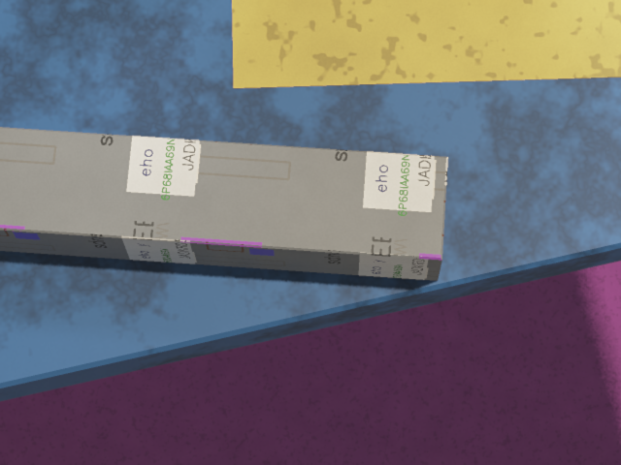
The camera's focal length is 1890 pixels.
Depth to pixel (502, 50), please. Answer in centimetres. About 88.8 centimeters.
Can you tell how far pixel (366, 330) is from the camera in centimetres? About 157.6 centimeters.
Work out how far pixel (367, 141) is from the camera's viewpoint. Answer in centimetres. About 87.7 centimeters.
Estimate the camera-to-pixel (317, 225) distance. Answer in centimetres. About 82.7 centimeters.
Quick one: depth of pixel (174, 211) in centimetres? About 82.9 centimeters.
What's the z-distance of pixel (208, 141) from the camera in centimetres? About 83.8 centimeters.
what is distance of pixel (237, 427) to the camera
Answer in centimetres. About 155.4 centimeters.
